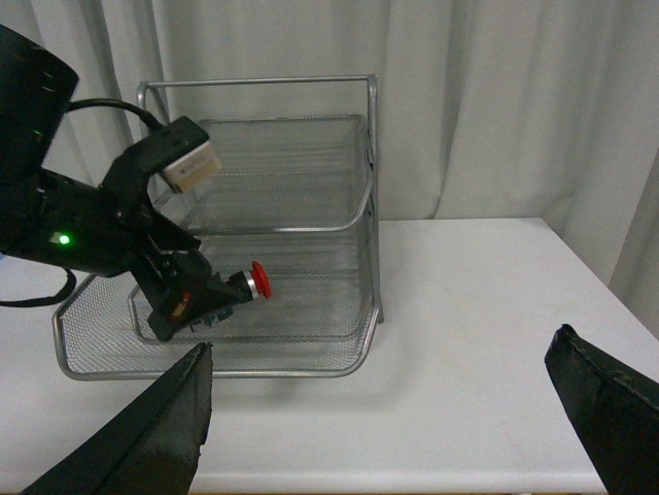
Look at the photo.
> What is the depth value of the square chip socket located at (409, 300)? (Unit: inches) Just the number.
square chip socket not found
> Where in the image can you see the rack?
(371, 154)
